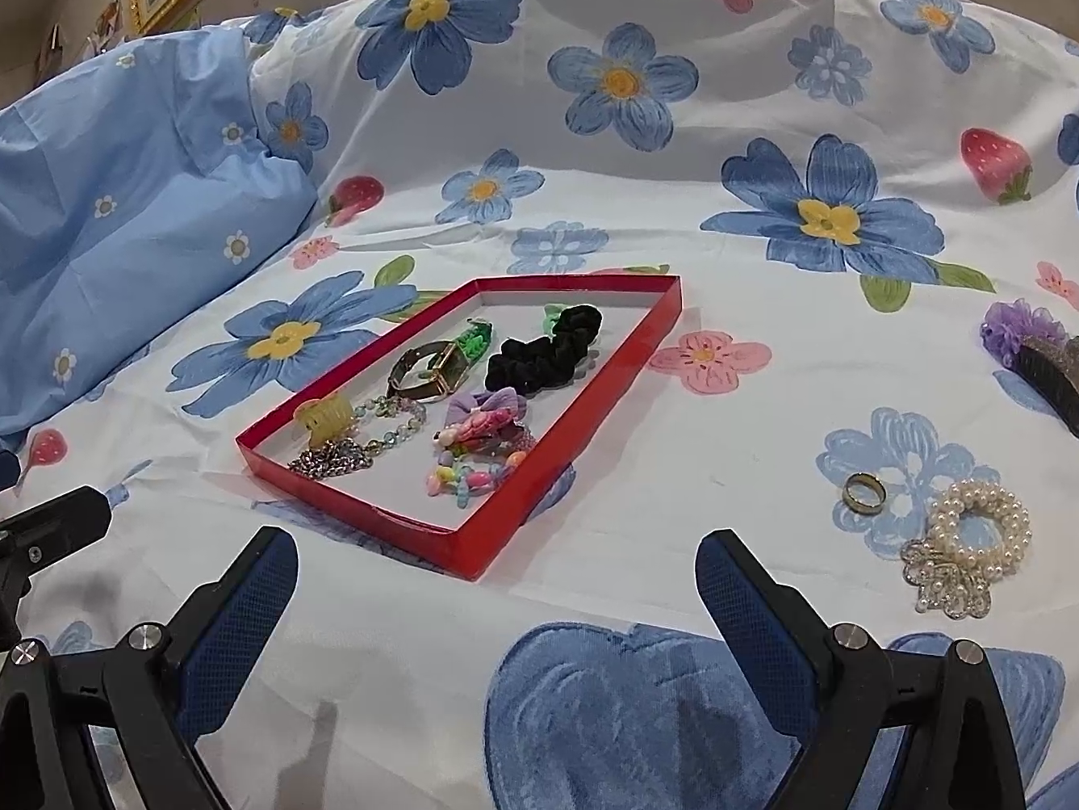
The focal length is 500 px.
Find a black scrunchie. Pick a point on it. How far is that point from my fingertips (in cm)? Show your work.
Where the fingertips would meet: pixel (496, 527), depth ≈ 12.9 cm
Black scrunchie: pixel (548, 348), depth ≈ 34.3 cm
Forward = object depth − fingertip depth = 34.3 − 12.9 = 21.4 cm
Right of the fingertips ≈ 3.7 cm
Down from the fingertips ≈ -6.5 cm
Distance = √(forward² + right² + down²) = √(21.4² + 3.7² + (-6.5)²) = 22.7 cm
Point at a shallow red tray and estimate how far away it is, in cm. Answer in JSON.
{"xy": [567, 448], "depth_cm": 24.4}
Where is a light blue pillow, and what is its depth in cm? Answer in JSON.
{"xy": [119, 214], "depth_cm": 63.6}
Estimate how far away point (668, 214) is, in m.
0.508
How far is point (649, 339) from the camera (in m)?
0.320
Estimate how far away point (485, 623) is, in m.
0.147
